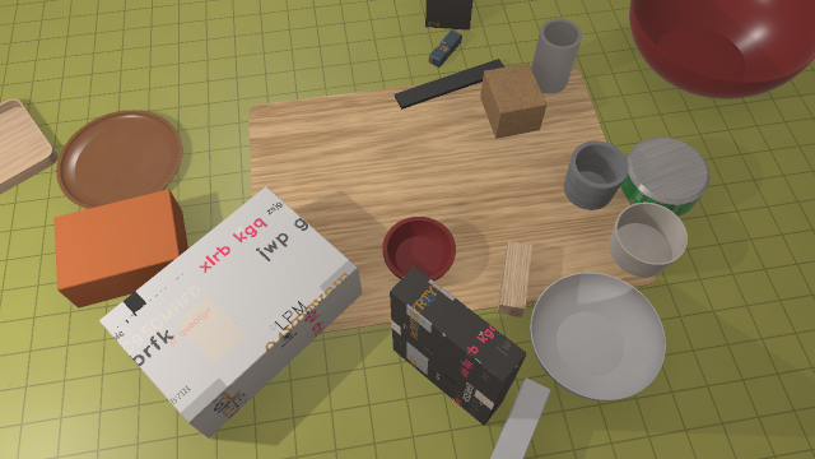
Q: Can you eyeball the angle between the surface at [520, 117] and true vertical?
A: About 0 deg
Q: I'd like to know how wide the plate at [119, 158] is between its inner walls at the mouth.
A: About 0.127 meters
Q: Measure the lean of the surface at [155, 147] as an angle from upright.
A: About 90 deg
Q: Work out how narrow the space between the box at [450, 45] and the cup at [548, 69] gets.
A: About 0.096 meters
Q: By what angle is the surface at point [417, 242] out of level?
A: About 2 deg
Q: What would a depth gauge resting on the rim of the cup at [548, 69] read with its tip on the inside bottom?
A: About 0.069 meters
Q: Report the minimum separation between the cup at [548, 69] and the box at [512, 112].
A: About 0.013 meters
